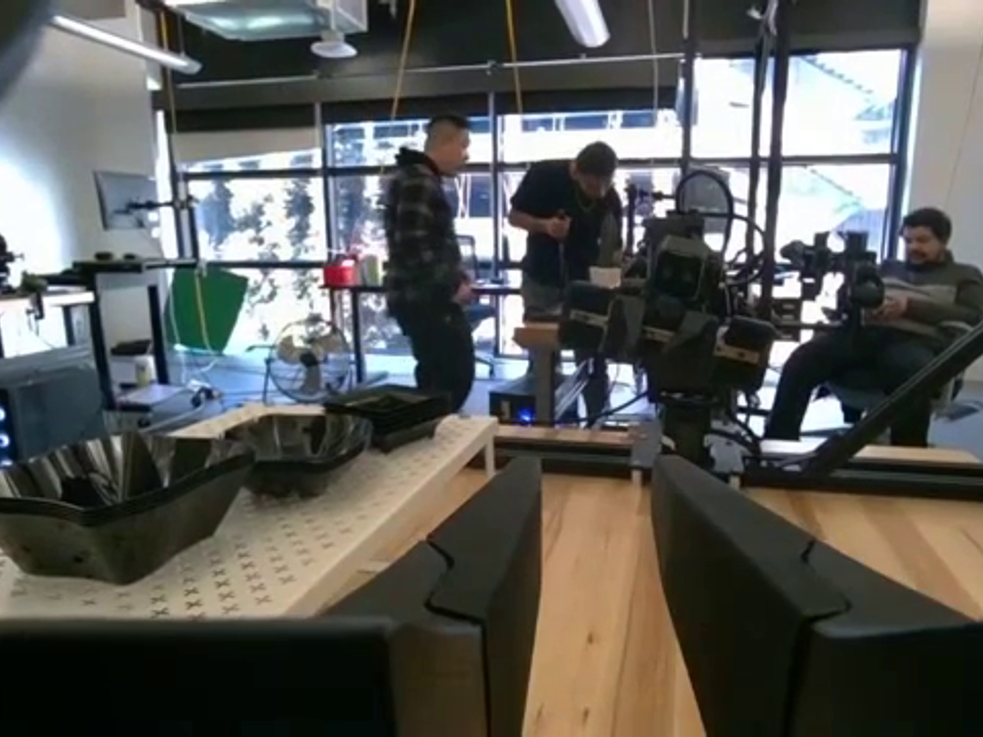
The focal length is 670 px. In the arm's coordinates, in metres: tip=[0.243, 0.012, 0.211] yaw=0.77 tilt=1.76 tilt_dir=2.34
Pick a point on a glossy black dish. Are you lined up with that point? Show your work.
Glossy black dish: at (70, 518)
Where the gripper would land, going straight down: below the image
Gap right in the image ≈ -0.183 m
Gap up in the image ≈ 0.120 m
Image right, in the arm's axes = (cos(yaw), sin(yaw)) = (cos(0.77), sin(0.77)) = (0.718, 0.696)
Image up, in the arm's axes = (-sin(yaw), cos(yaw)) = (-0.696, 0.718)
Move = gap right × image right + gap up × image up = -0.183 × (0.718, 0.696) + 0.120 × (-0.696, 0.718) = (-0.215, -0.041) m
New position = tip + move = (0.243, 0.012) + (-0.215, -0.041) = (0.028, -0.029) m
Length of the move = √((-0.215)² + (-0.041)²) = 0.219 m
Lined up (within 0.02 m)? 0.219 ≥ 0.02, so no
